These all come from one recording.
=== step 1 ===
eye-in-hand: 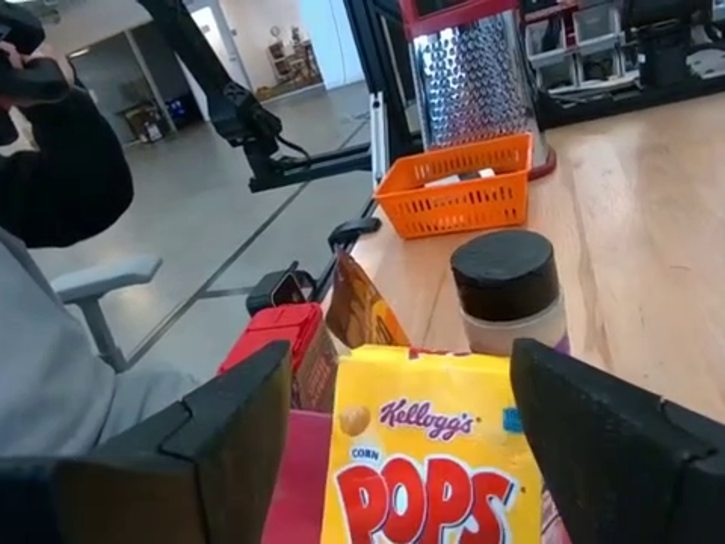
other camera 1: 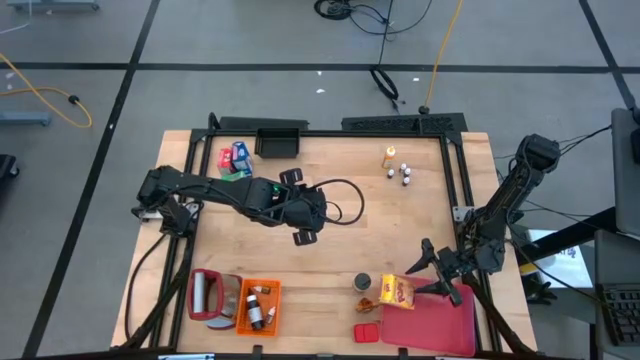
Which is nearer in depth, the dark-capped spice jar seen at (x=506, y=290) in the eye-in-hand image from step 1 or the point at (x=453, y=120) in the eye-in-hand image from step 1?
The dark-capped spice jar seen at (x=506, y=290) in the eye-in-hand image from step 1.
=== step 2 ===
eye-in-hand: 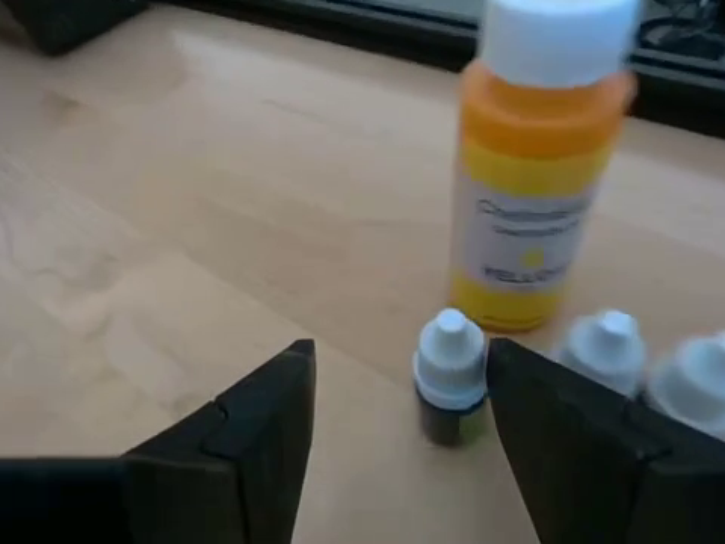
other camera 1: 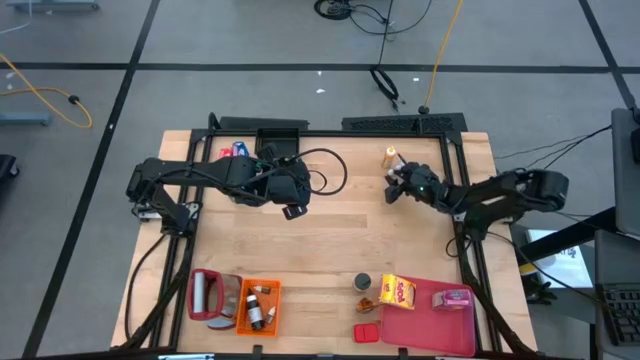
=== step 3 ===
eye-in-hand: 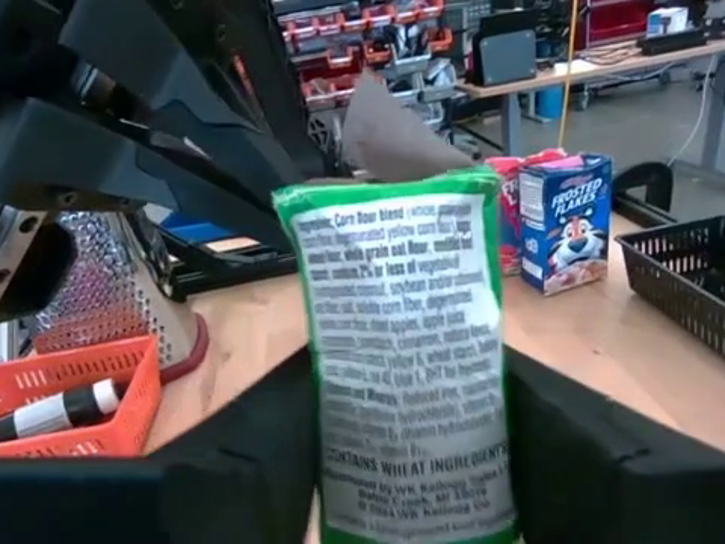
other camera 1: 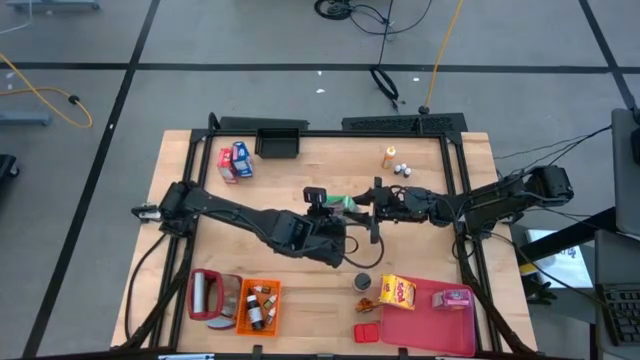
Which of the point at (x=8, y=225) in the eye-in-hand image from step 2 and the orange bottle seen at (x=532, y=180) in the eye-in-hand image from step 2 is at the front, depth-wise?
The orange bottle seen at (x=532, y=180) in the eye-in-hand image from step 2.
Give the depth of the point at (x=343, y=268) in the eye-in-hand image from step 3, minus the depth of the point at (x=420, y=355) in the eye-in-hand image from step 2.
-3.3 centimeters.
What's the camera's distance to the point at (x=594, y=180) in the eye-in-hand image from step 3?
44.5 centimeters.
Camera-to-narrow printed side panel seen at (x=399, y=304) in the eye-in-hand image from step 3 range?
7.7 centimeters.
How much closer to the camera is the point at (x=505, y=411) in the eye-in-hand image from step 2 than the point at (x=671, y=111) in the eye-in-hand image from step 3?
385.9 centimeters.
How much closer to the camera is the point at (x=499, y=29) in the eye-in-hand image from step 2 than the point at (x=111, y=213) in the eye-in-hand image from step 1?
68.1 centimeters.
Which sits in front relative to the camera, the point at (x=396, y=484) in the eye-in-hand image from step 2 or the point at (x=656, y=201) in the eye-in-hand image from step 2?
The point at (x=396, y=484) in the eye-in-hand image from step 2.
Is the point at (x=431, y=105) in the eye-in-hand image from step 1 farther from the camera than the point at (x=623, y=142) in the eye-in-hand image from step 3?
No.
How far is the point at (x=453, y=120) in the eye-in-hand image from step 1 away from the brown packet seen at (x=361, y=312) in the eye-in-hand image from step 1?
40.6 centimeters.
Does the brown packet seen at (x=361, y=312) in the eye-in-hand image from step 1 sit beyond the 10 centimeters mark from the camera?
Yes.
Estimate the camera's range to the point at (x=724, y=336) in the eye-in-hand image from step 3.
35.2 centimeters.
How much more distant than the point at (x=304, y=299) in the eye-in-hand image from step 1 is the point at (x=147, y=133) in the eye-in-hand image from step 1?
479.3 centimeters.
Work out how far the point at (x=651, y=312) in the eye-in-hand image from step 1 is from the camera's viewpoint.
31.5 centimeters.
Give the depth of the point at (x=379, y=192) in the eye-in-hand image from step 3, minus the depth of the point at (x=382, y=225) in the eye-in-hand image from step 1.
-49.1 centimeters.
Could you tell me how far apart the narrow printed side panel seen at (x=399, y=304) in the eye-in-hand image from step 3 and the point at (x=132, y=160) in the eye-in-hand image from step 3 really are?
8.9 centimeters.
